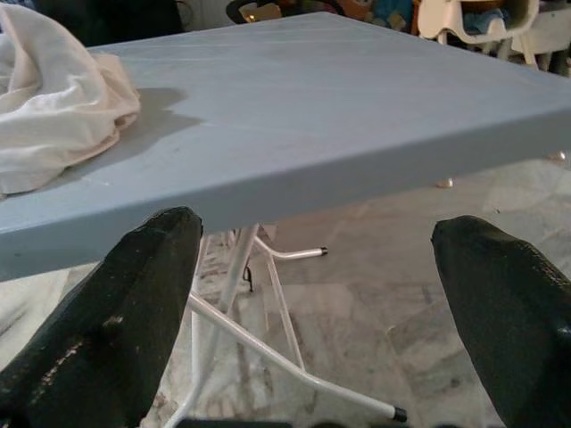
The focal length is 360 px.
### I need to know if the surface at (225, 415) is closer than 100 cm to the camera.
yes

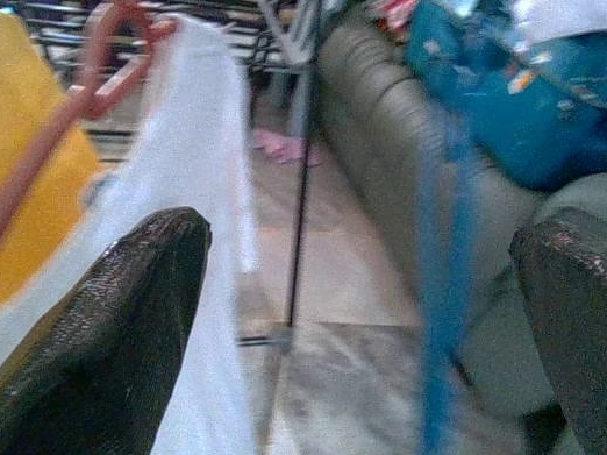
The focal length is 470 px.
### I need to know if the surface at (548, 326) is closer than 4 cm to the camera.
no

